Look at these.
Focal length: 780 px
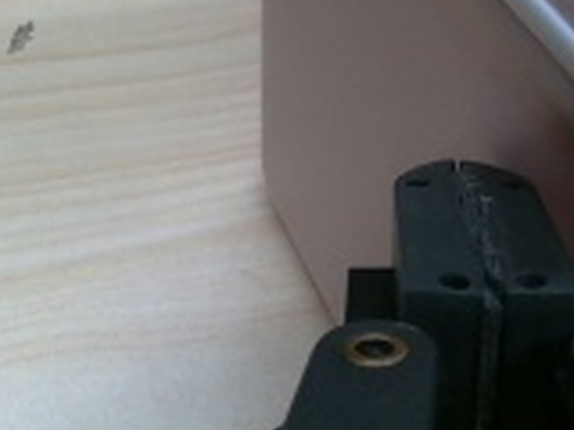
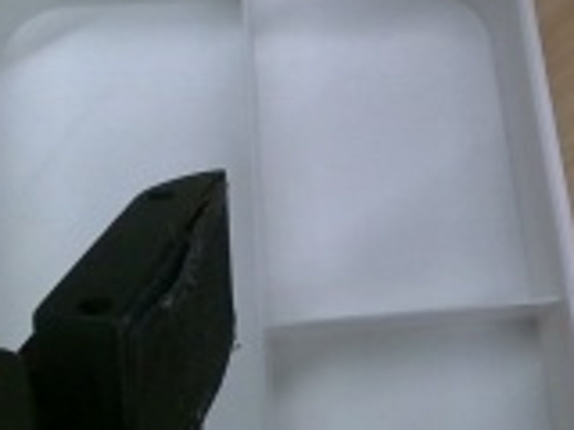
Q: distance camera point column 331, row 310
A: 21.4 cm
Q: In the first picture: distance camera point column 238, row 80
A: 25.6 cm
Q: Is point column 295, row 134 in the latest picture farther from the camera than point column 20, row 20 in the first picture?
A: No
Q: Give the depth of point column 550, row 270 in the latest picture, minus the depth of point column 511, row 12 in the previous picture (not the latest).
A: 10.7 cm
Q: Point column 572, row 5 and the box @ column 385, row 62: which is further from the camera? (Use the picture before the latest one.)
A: The box @ column 385, row 62
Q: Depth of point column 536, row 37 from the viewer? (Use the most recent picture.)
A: 20.9 cm
